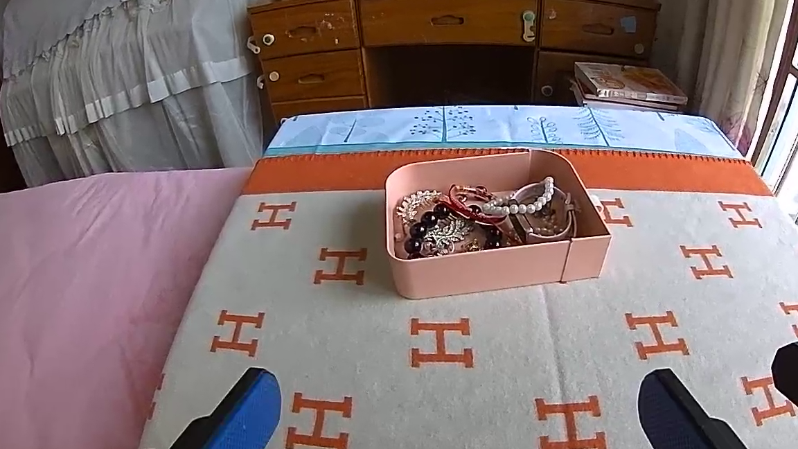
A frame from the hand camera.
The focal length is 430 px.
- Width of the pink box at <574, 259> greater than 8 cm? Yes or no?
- Yes
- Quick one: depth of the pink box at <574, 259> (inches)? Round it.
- About 13 in
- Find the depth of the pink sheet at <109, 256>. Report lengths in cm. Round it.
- About 56 cm
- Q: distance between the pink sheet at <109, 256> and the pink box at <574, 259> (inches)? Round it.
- About 29 in
